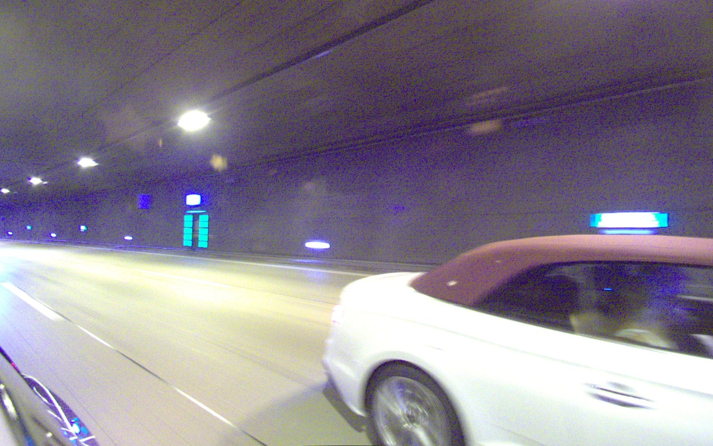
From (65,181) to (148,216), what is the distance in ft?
20.6

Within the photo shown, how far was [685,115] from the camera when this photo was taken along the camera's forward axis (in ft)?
25.3

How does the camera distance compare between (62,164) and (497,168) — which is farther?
(62,164)

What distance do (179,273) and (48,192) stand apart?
2841cm

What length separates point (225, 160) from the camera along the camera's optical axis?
17.6m

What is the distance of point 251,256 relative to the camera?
57.5 ft

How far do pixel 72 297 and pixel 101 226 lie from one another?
27.3 m

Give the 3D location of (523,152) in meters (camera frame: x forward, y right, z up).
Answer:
(9.77, 4.55, 1.77)

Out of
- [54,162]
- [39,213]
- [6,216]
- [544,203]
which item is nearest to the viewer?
[544,203]

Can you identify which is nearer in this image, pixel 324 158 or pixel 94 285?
pixel 94 285

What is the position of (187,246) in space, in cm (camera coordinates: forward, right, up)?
(2170, -957, -139)

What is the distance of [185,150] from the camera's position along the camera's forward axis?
51.5 ft

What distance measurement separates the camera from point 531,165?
379 inches

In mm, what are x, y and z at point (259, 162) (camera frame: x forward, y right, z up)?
(16842, -4172, 2601)

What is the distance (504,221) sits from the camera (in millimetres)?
9997

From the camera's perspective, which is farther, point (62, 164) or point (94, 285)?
point (62, 164)

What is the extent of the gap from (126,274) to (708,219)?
15925 millimetres

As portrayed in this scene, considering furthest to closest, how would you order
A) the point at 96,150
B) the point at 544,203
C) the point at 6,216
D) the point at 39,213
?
1. the point at 6,216
2. the point at 39,213
3. the point at 96,150
4. the point at 544,203

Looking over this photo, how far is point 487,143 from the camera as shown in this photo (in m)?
10.4

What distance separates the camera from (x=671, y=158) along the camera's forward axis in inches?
307

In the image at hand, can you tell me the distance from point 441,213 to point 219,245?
12.7m

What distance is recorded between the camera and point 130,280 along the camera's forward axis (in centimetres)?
1126

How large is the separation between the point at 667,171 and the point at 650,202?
26.8 inches
